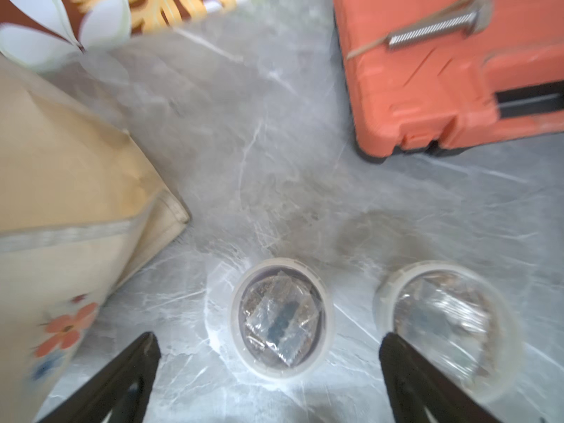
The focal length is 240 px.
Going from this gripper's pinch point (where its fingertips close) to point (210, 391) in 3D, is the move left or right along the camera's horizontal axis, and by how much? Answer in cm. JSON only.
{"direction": "left", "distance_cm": 5.7}

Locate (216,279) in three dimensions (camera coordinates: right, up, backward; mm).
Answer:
(-63, -61, -226)

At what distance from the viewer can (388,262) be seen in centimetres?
21.2

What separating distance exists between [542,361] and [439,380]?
0.628 ft

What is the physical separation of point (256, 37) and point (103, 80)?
0.218m

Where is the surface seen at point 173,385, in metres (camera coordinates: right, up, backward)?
(-0.098, -0.145, -0.207)

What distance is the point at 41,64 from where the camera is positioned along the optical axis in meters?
0.364

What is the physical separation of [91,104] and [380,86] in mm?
355

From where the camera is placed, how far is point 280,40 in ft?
0.947

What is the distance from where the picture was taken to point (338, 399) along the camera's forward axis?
19.2 cm

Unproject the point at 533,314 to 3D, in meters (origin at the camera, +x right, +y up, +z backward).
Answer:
(0.189, -0.072, -0.192)

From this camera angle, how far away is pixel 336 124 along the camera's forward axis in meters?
0.251

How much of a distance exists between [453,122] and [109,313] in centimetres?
34.3

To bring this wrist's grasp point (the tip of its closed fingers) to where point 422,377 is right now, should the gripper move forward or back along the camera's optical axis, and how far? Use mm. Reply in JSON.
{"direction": "back", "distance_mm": 22}

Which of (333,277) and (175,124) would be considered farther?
(175,124)

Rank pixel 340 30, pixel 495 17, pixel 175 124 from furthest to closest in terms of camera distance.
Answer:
pixel 175 124 > pixel 340 30 > pixel 495 17

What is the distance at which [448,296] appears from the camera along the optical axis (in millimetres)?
148

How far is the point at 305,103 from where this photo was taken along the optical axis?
262 mm

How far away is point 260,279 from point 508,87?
243 millimetres

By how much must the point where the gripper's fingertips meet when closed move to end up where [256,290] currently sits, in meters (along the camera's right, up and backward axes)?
(-0.013, -0.001, -0.069)

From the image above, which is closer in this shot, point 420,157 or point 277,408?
point 277,408

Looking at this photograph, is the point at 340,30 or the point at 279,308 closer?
the point at 279,308

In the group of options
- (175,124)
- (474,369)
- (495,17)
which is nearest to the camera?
(474,369)

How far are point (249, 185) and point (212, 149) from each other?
0.061 metres

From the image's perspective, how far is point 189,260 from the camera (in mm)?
234

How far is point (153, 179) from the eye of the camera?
0.826ft

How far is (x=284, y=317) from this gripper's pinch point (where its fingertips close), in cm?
6.6
